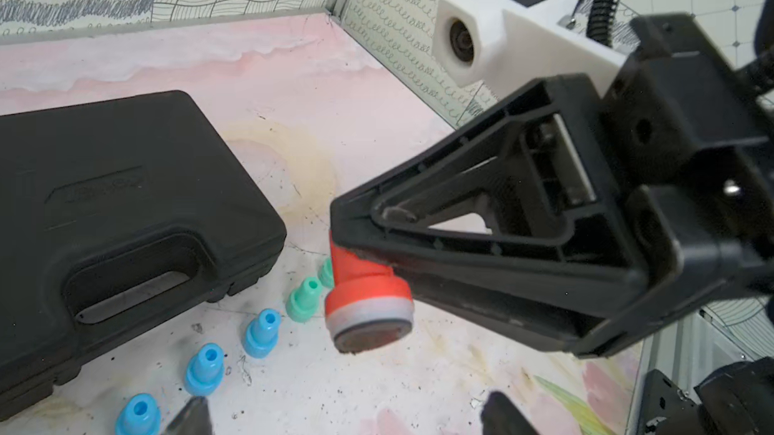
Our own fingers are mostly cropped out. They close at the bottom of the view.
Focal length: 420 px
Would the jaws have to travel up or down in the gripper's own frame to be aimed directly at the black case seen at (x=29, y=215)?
down
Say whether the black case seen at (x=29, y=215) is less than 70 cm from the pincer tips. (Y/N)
Y
